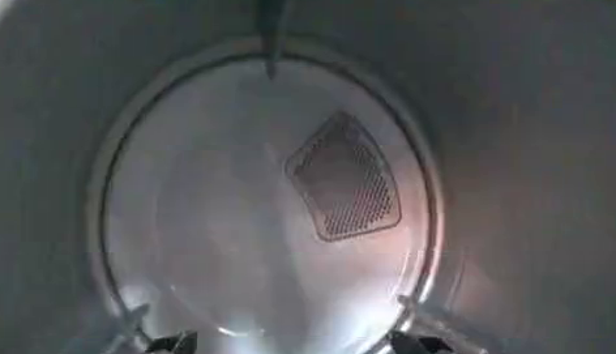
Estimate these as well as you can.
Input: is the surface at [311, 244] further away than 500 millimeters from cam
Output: Yes
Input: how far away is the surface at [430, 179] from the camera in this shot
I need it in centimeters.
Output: I'd say 77.4 centimeters.
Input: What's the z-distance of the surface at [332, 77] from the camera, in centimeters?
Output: 76.3 centimeters.
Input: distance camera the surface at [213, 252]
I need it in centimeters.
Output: Around 77.0 centimeters.
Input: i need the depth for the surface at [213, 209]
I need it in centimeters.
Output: About 76.9 centimeters.
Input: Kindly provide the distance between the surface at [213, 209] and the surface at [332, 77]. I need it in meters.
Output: The distance is about 0.312 meters.
